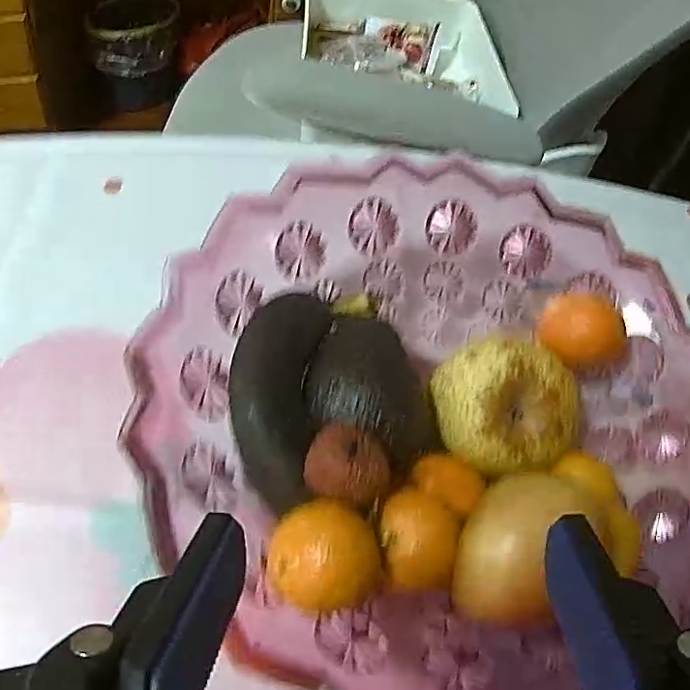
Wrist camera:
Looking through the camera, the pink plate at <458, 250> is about 32 centimetres away.
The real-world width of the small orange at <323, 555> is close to 4 centimetres.
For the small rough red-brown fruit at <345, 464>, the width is 3 centimetres.
